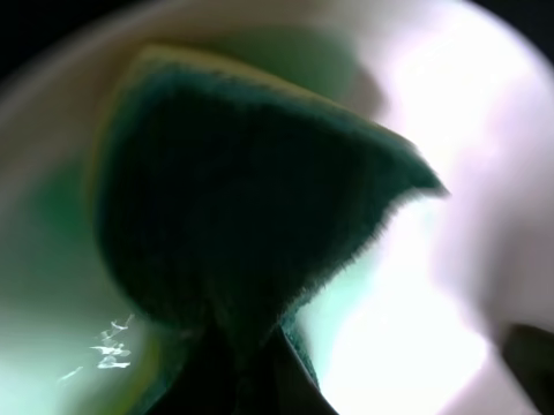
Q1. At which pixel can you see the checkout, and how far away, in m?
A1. I'd need a view that shows the checkout, and this one doesn't.

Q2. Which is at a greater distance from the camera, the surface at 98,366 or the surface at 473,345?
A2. The surface at 473,345 is the more distant one.

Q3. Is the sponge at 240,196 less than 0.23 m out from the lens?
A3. yes

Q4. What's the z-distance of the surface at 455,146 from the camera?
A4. Looks like 0.118 m.

